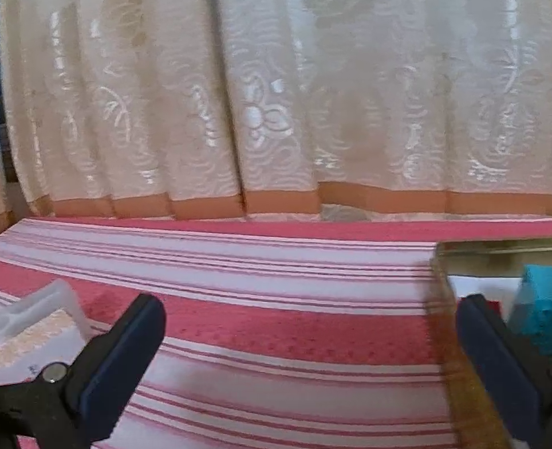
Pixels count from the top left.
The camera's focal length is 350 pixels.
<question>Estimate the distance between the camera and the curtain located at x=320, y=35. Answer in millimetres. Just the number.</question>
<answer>348</answer>
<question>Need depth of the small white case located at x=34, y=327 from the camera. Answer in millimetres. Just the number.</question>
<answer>191</answer>
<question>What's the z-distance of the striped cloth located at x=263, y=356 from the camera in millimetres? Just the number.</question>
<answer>231</answer>
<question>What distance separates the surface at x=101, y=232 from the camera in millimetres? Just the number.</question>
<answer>420</answer>
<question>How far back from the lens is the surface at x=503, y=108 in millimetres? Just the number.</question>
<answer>322</answer>
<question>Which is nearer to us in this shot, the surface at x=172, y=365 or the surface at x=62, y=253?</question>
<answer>surface at x=172, y=365</answer>
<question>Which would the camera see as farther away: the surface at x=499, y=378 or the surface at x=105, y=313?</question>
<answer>surface at x=105, y=313</answer>
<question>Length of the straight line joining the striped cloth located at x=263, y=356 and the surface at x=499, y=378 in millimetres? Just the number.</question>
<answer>180</answer>
